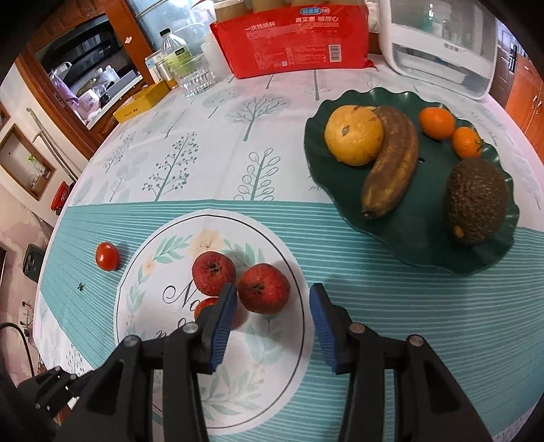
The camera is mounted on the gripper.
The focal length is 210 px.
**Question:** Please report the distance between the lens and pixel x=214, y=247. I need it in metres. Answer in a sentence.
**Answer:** The scene depth at pixel x=214, y=247 is 0.175 metres.

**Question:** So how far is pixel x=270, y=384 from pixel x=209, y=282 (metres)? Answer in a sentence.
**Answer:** A straight line from pixel x=270, y=384 to pixel x=209, y=282 would be 0.084 metres long.

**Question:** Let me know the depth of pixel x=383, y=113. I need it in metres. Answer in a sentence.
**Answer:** The distance from the camera to pixel x=383, y=113 is 0.161 metres.

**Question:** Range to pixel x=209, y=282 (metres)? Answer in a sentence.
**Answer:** From the viewpoint of this photo, pixel x=209, y=282 is 0.133 metres away.

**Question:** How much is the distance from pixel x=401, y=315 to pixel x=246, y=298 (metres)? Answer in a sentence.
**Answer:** Measured point to point, pixel x=401, y=315 and pixel x=246, y=298 are 0.108 metres apart.

